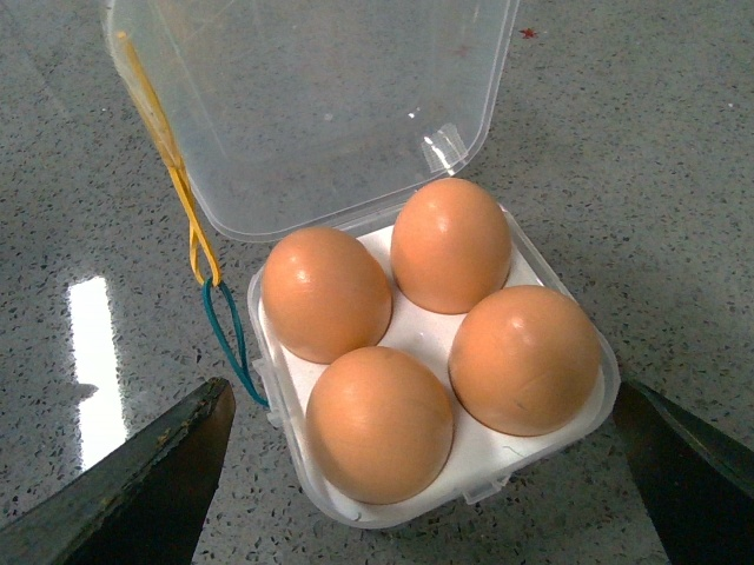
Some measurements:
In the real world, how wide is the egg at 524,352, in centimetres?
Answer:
3.9 centimetres
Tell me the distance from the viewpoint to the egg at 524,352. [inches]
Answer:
4.8 inches
